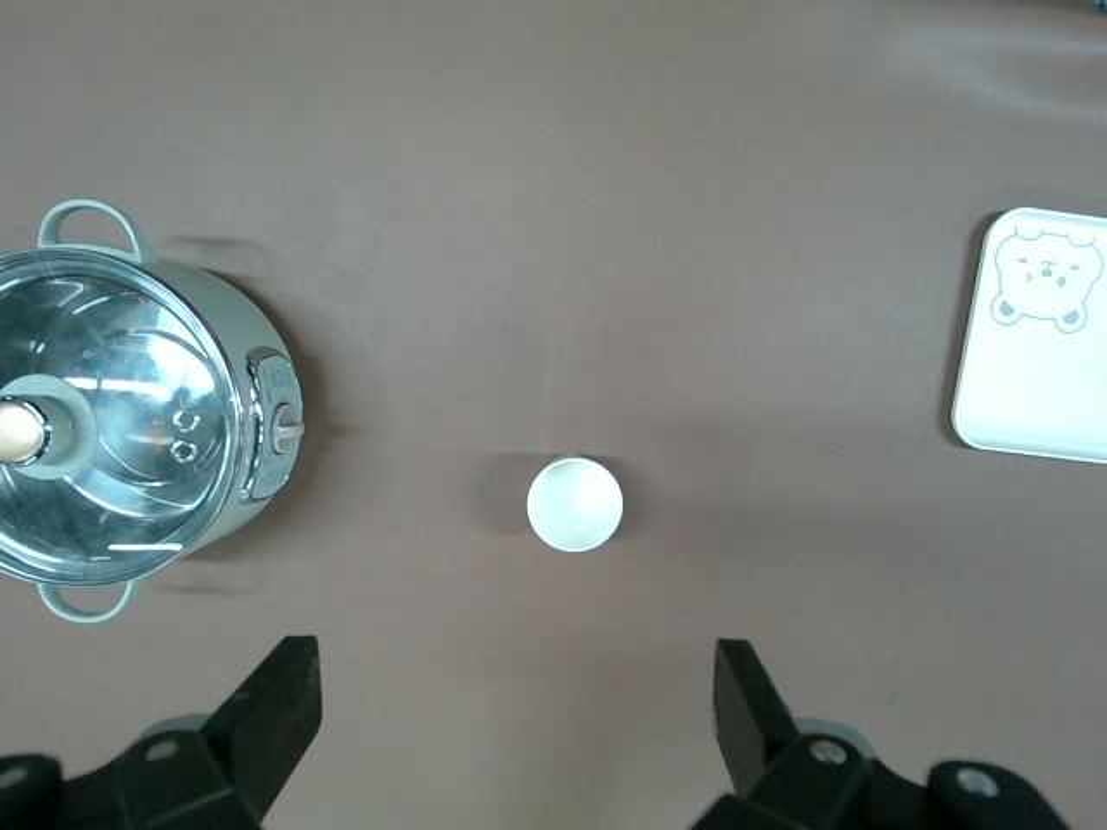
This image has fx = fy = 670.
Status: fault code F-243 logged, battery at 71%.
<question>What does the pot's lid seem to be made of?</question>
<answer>The lid looks like clear glass with a shiny metal-like rim.</answer>
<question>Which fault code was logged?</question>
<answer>The fault code logged was F-243.</answer>
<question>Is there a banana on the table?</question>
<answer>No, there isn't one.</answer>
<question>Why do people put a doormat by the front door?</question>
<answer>It lets people wipe dirt and water off their shoes before coming in.</answer>
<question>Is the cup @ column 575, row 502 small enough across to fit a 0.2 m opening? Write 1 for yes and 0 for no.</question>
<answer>1</answer>
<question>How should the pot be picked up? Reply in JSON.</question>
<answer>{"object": "pot", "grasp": "both side handles", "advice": "keep it level so the lid doesn't slide off"}</answer>
